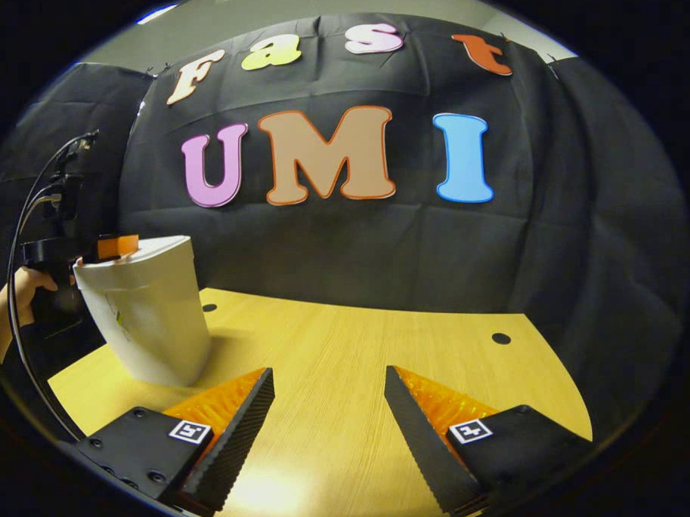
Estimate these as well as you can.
is the wooden table at pixel (363, 352) nearer to camera compared to the point at (456, 367)
Write 1 for yes and 0 for no. Don't guess: give absent if it isn't shown.
0
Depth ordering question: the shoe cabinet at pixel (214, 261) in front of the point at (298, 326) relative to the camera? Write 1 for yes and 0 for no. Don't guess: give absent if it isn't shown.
absent
Find the depth of the garbage bin. Answer in metres. Reply in plain English. Don't guess: give absent if it isn't shown.
The scene depth at the garbage bin is 0.291 metres.
How far away does the desktop at pixel (340, 382) sit from the point where this was shot (metres)? Reply in plain English. Don't guess: give absent if it isn't shown.
From the lens, the desktop at pixel (340, 382) is about 0.440 metres away.
